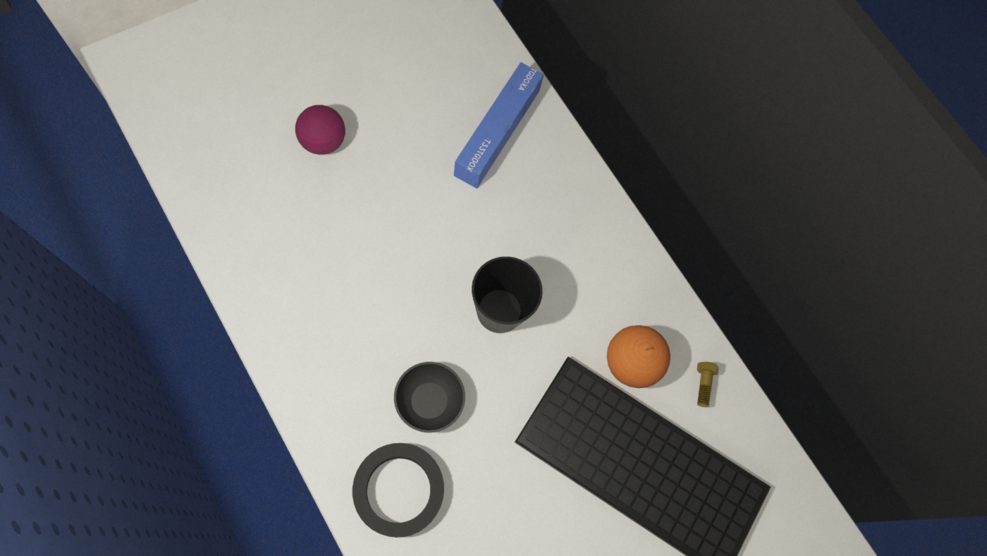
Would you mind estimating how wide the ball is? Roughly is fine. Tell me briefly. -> To fit around the ball, the fingers should spread 0.06 m.
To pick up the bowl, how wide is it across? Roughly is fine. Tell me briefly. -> The span of the bowl from edge to edge is 0.09 m.
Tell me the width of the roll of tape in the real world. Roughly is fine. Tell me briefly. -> The breadth of the roll of tape is about 0.11 m.
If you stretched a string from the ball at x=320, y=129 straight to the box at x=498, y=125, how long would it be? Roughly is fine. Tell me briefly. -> The estimated distance from the box at x=498, y=125 to the ball at x=320, y=129 is 0.24 m.
